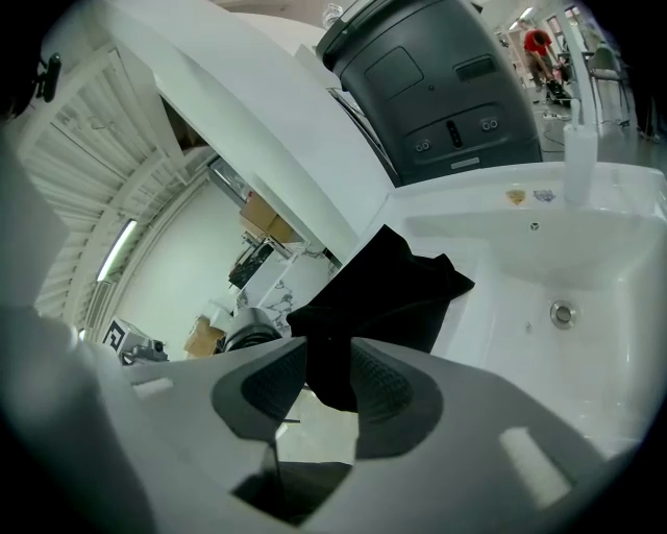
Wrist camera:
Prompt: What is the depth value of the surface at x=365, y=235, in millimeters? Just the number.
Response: 405

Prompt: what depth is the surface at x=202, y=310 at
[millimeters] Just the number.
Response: 3077

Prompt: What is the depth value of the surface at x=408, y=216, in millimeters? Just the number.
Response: 360

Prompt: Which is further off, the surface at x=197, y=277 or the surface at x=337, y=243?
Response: surface at x=197, y=277

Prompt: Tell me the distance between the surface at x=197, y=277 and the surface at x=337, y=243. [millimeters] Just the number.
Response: 3976

